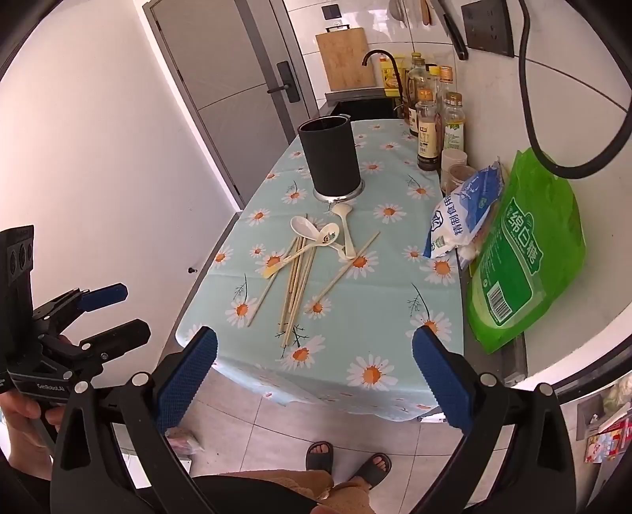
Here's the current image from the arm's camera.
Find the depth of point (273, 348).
33.1 cm

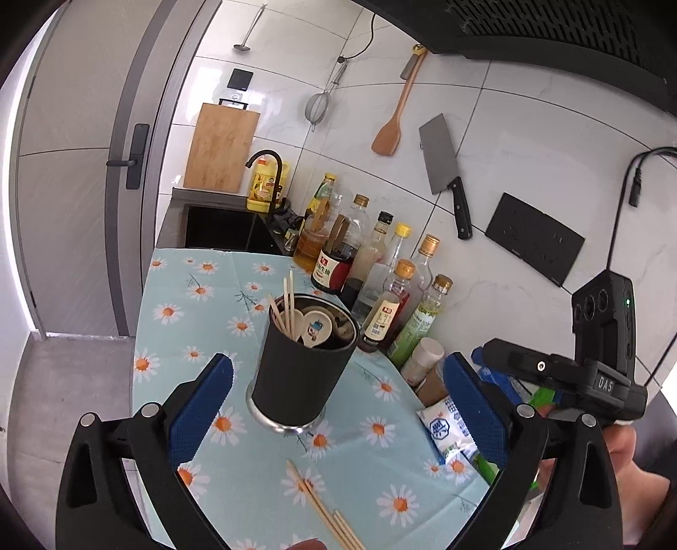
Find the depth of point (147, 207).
86.9 cm

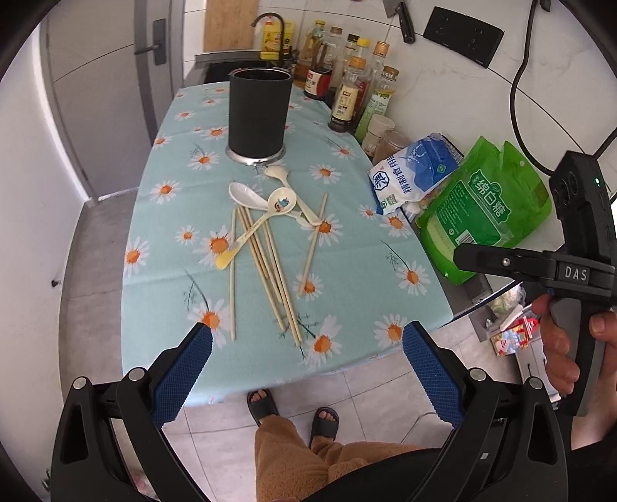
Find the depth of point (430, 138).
35.9 cm

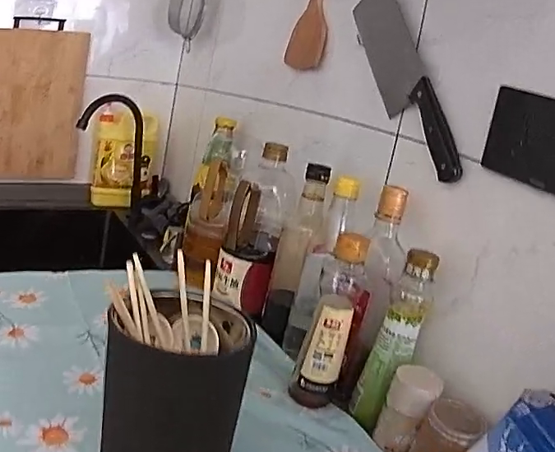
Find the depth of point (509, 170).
46.3 cm

